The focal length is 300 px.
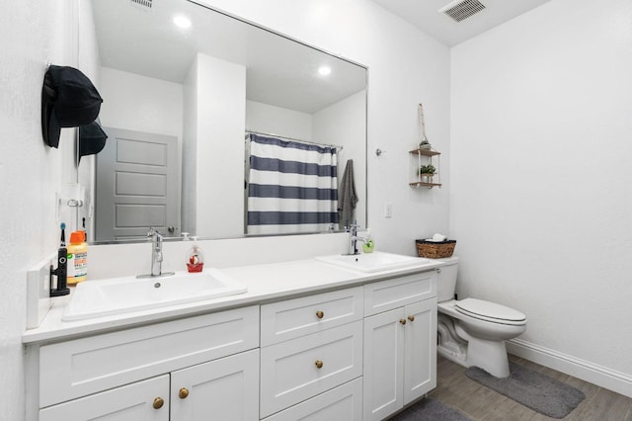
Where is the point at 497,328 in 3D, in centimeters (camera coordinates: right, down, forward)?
(122, 79, 200)

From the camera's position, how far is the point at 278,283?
4.25 ft

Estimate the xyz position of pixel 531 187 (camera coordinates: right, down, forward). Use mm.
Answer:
(1731, -186, 2379)

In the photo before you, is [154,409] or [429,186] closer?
[154,409]

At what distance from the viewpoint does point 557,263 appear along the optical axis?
223cm

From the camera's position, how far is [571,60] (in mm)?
2193

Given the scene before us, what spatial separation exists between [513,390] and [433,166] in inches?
68.8

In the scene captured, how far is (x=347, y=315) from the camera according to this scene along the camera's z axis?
140 centimetres

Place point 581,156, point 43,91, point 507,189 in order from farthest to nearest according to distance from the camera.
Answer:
point 507,189, point 581,156, point 43,91

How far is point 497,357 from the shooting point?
2.09m

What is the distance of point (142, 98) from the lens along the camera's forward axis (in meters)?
1.42

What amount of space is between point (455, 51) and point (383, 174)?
5.34 ft

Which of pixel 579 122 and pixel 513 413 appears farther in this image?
pixel 579 122

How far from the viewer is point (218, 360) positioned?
103 centimetres

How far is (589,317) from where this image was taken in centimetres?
207

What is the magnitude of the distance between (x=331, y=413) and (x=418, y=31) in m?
2.97

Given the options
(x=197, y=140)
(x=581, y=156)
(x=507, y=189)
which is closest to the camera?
(x=197, y=140)

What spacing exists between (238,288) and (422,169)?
2042 mm

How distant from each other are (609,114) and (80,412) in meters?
3.15

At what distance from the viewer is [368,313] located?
148cm

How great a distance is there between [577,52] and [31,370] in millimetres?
3374

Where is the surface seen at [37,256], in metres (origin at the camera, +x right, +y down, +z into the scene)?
(-0.80, 0.13, 0.85)

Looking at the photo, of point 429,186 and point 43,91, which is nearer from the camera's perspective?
point 43,91
